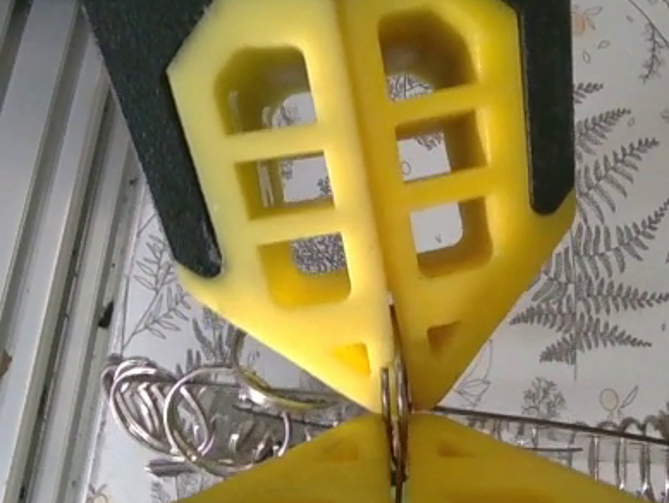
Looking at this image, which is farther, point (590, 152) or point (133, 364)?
point (590, 152)

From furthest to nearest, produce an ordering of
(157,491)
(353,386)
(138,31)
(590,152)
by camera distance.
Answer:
(590,152)
(157,491)
(353,386)
(138,31)

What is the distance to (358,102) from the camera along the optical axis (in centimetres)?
7.8

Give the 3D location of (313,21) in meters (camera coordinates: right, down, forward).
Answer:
(-0.002, -0.025, 0.073)

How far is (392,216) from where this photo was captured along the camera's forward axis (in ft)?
0.275

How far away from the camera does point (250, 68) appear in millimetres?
80

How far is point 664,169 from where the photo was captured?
0.301 m

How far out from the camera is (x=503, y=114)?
0.079 m

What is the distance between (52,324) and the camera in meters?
0.287

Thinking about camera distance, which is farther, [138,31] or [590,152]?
[590,152]

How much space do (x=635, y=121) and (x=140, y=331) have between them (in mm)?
242

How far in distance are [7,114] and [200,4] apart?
269 mm

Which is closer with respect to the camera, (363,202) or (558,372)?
(363,202)

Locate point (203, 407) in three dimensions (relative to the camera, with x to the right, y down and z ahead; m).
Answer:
(-0.051, 0.061, 0.277)

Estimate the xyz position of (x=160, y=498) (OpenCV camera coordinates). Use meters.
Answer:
(-0.065, 0.092, 0.266)

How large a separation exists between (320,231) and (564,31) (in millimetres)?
38

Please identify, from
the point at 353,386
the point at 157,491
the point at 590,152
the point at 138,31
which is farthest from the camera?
the point at 590,152

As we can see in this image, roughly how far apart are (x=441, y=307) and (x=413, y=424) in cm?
1.5

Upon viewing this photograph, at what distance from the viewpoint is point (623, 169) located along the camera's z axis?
0.300 metres

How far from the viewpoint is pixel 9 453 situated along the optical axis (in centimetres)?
27.1

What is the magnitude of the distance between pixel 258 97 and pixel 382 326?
34 mm

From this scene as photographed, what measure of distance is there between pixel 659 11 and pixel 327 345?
0.315 meters

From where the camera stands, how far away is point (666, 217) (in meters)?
0.295
